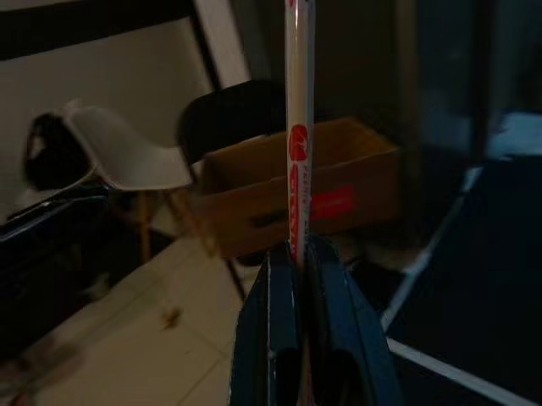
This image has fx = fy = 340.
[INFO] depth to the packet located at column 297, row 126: 0.085m
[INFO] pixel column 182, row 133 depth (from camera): 0.982m
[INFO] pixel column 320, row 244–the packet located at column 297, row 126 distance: 0.032m
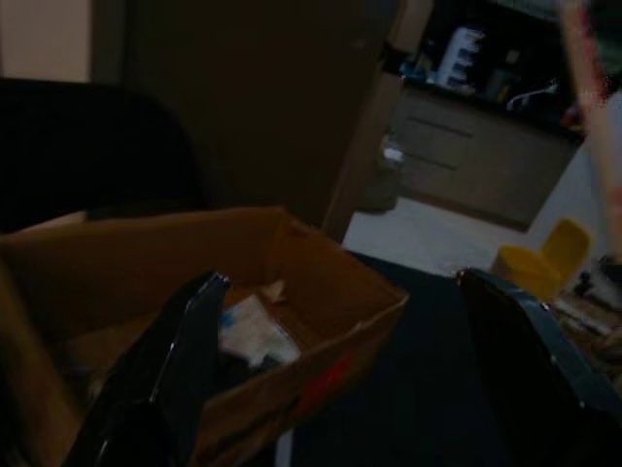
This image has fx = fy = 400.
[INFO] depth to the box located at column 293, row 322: 0.709m
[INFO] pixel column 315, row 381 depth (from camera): 0.461m
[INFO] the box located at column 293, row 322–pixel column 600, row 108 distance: 0.601m
